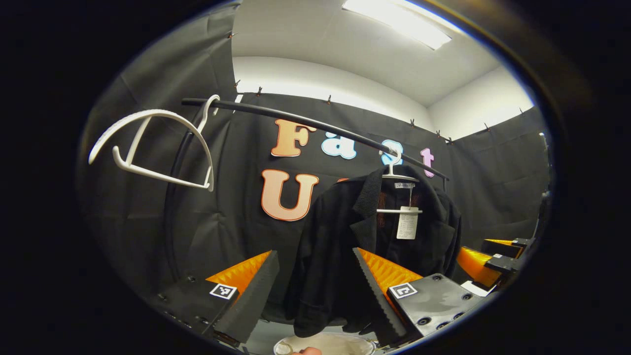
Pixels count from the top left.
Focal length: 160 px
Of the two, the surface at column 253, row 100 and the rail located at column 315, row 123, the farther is the surface at column 253, row 100.
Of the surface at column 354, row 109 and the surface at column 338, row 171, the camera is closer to the surface at column 338, row 171.
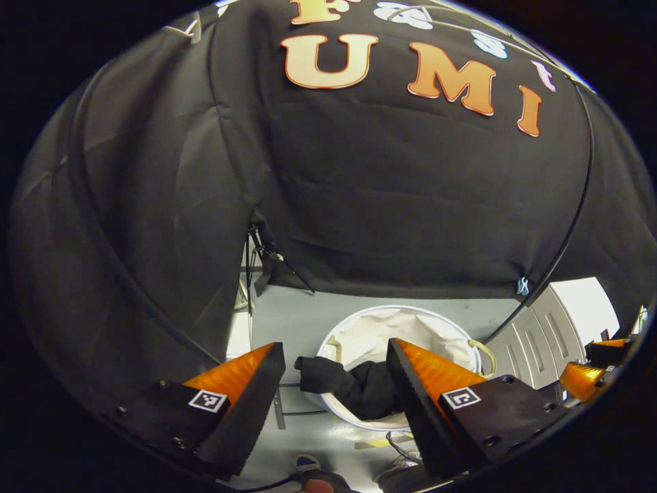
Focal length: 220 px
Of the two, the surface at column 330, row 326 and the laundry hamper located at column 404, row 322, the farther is the surface at column 330, row 326.
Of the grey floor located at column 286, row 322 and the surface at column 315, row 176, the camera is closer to the surface at column 315, row 176.
